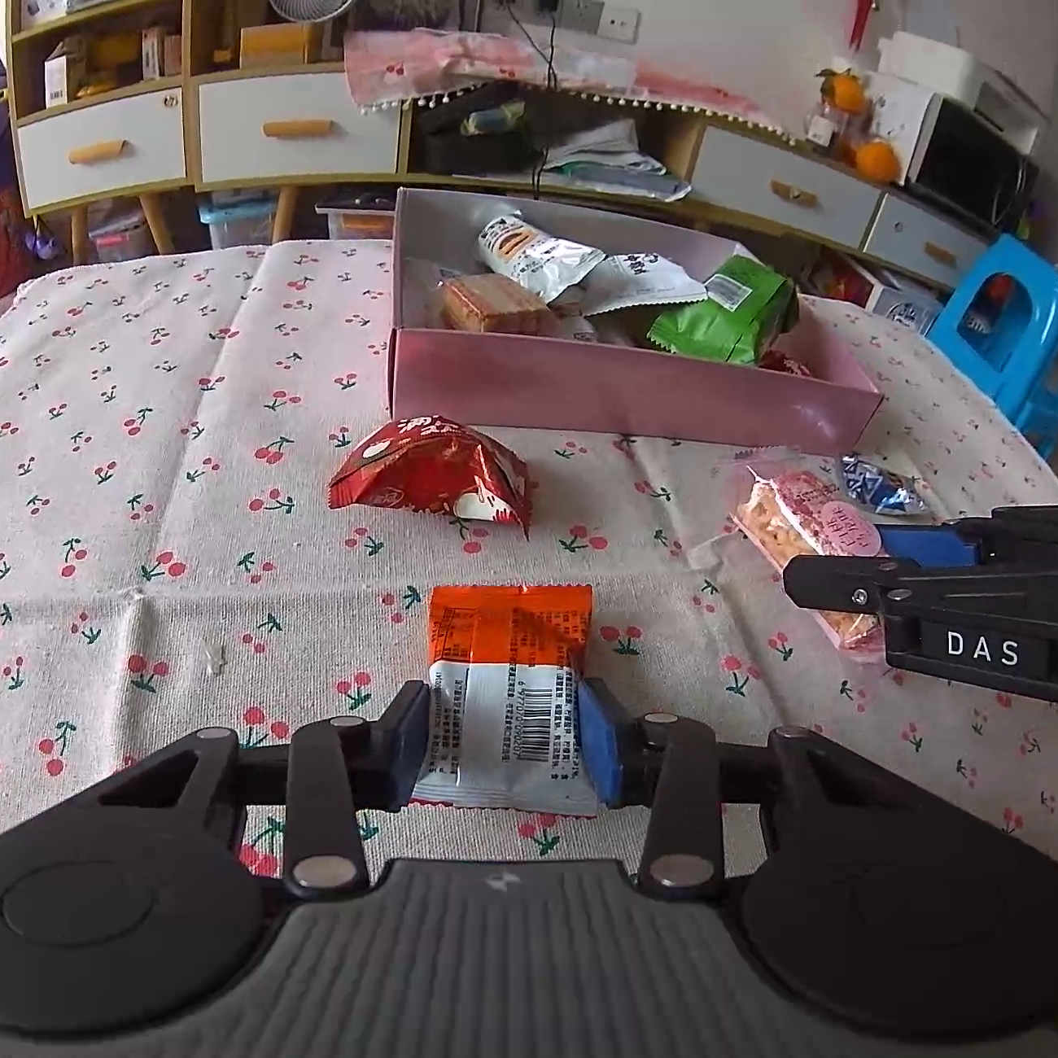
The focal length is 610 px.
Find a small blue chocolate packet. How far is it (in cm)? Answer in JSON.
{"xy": [878, 485], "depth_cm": 26.1}
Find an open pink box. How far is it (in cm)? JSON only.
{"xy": [622, 391], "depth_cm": 24.7}
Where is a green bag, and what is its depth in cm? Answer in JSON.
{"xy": [727, 312], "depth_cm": 25.9}
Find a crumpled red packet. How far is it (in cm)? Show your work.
Pixel: (430, 482)
Opposite edges: (347, 457), (527, 480)
Apparent size = sqrt((527 - 347)**2 + (480 - 457)**2) = 181 px
Real size ~ 6.6 cm
Depth = focal length * real size / apparent size = 610 * 6.6 / 181 = 22.2 cm
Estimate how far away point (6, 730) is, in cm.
13.7
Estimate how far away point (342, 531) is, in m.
0.21
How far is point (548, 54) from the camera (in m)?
0.79
